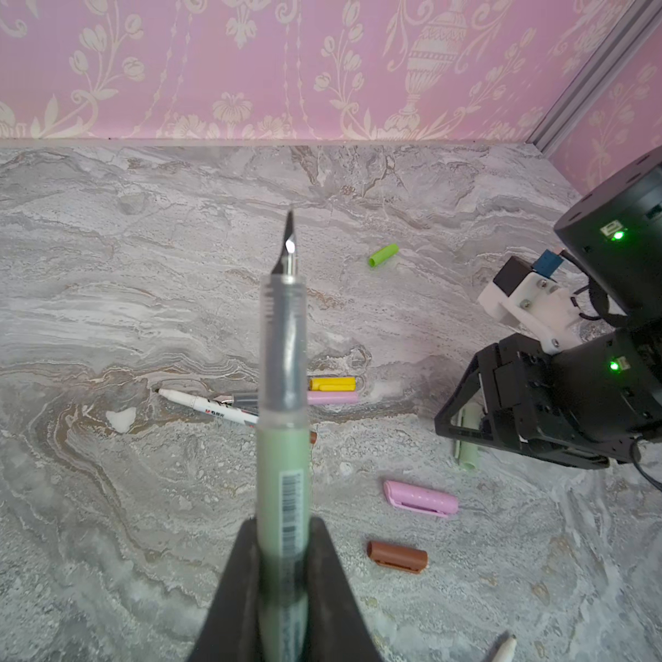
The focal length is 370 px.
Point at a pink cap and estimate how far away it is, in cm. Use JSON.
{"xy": [420, 497], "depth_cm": 28.7}
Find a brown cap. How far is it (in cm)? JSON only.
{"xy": [396, 557], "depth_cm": 26.3}
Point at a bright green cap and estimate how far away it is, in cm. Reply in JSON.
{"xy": [383, 255], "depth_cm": 42.4}
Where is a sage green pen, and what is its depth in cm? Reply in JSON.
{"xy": [283, 459], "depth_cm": 7.8}
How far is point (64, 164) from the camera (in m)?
0.406
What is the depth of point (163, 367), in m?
0.310
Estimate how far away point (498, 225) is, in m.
0.521
